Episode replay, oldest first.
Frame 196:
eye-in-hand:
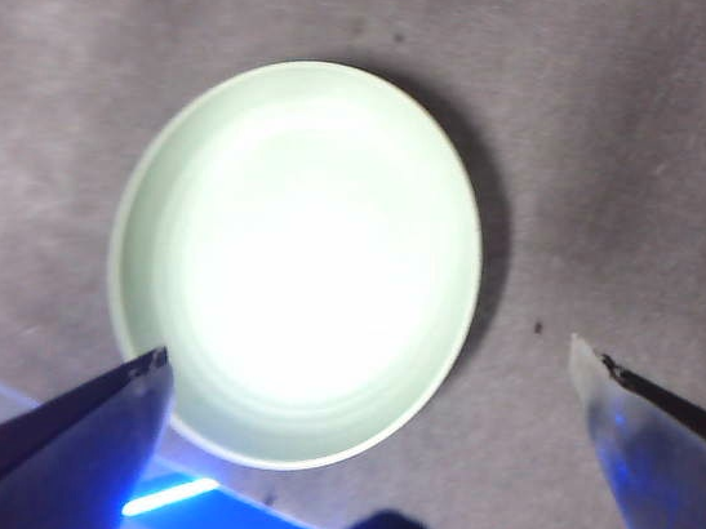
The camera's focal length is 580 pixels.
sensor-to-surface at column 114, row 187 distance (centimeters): 36
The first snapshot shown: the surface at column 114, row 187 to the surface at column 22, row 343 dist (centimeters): 12
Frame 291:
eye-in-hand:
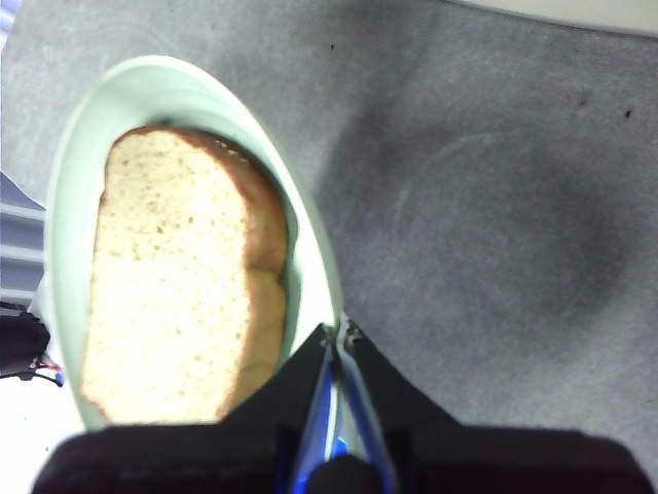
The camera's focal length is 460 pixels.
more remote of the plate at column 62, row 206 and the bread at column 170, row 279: plate
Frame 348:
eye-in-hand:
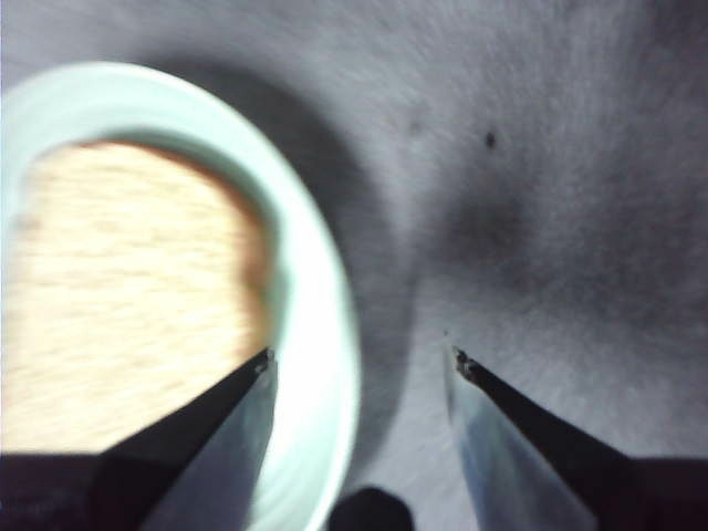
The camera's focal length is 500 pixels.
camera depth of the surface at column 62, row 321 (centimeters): 19
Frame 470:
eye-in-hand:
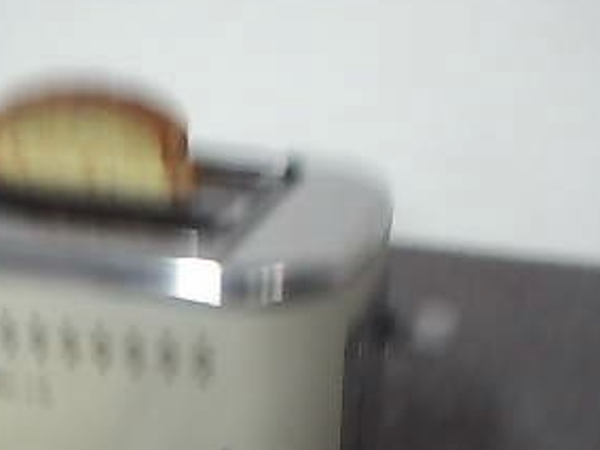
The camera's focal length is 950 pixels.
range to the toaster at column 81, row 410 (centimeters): 36
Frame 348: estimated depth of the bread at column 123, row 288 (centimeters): 18
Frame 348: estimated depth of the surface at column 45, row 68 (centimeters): 22
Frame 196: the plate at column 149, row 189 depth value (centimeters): 32
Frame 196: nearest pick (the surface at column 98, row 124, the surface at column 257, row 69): surface at column 257, row 69
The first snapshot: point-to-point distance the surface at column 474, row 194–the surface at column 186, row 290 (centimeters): 17
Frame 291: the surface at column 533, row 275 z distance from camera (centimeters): 27
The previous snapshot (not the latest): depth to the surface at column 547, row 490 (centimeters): 8
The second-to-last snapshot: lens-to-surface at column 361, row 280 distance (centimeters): 17
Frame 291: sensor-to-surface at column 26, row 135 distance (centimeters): 59
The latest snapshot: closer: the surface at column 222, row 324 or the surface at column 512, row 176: surface at column 222, row 324
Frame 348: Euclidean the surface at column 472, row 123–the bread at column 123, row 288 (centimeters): 13
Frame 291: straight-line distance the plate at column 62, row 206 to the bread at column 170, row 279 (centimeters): 9
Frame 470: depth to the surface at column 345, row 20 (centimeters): 76
